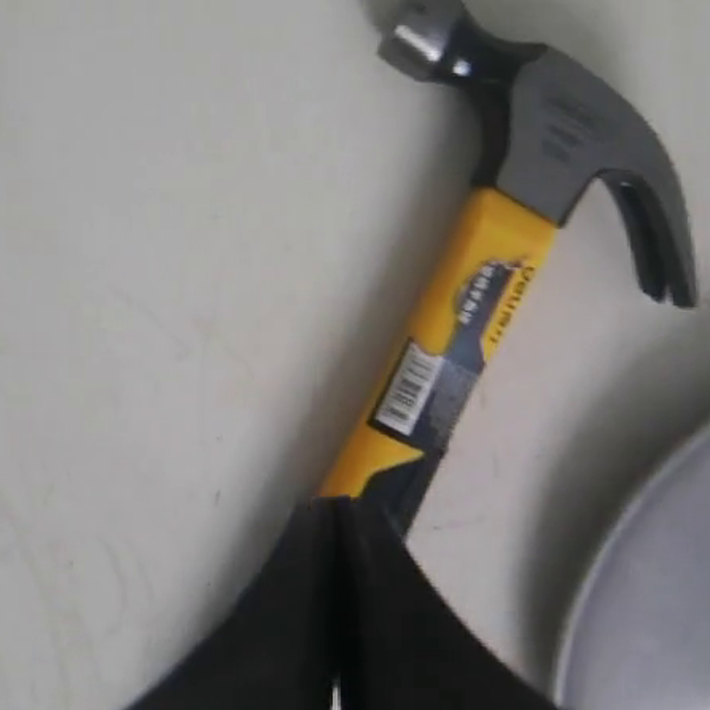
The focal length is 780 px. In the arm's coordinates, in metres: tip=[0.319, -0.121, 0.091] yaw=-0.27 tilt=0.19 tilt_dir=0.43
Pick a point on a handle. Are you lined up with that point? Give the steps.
Handle: pixel (392, 454)
Spot straight below the gripper: (285, 375)
Offset right in the picture ≈ 0.027 m
Offset up in the picture ≈ -0.018 m
Picture right, in the arm's axes = (cos(yaw), sin(yaw)) = (cos(-0.27), sin(-0.27)) = (0.964, -0.267)
Picture up, in the arm's axes = (-sin(yaw), cos(yaw)) = (0.267, 0.964)
Move = offset right × picture right + offset up × picture up = 0.027 × (0.964, -0.267) + (-0.018) × (0.267, 0.964) = (0.021, -0.025) m
Goal = tip + move = (0.319, -0.121) + (0.021, -0.025) = (0.340, -0.146) m
Length of the move = √(0.021² + (-0.025)²) = 0.033 m
Lined up (within 0.02 m)? 0.033 ≥ 0.02, so no
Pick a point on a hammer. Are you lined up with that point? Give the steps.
Hammer: pixel (562, 131)
Spot straight below the gripper: (285, 375)
Offset right in the picture ≈ 0.070 m
Offset up in the picture ≈ 0.065 m
Picture right, in the arm's axes = (cos(yaw), sin(yaw)) = (cos(-0.27), sin(-0.27)) = (0.964, -0.267)
Picture up, in the arm's axes = (-sin(yaw), cos(yaw)) = (0.267, 0.964)
Move = offset right × picture right + offset up × picture up = 0.070 × (0.964, -0.267) + 0.065 × (0.267, 0.964) = (0.085, 0.044) m
Goal = tip + move = (0.319, -0.121) + (0.085, 0.044) = (0.404, -0.077) m
Length of the move = √(0.085² + 0.044²) = 0.096 m
Lined up (within 0.02 m)? 0.096 ≥ 0.02, so no
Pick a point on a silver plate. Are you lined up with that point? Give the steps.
Silver plate: pixel (704, 653)
Spot straight below the gripper: (285, 375)
Offset right in the picture ≈ 0.133 m
Offset up in the picture ≈ -0.096 m
Picture right, in the arm's axes = (cos(yaw), sin(yaw)) = (cos(-0.27), sin(-0.27)) = (0.964, -0.267)
Picture up, in the arm's axes = (-sin(yaw), cos(yaw)) = (0.267, 0.964)
Move = offset right × picture right + offset up × picture up = 0.133 × (0.964, -0.267) + (-0.096) × (0.267, 0.964) = (0.103, -0.128) m
Goal = tip + move = (0.319, -0.121) + (0.103, -0.128) = (0.422, -0.249) m
Length of the move = √(0.103² + (-0.128)²) = 0.164 m
Lined up (within 0.02 m)? 0.164 ≥ 0.02, so no
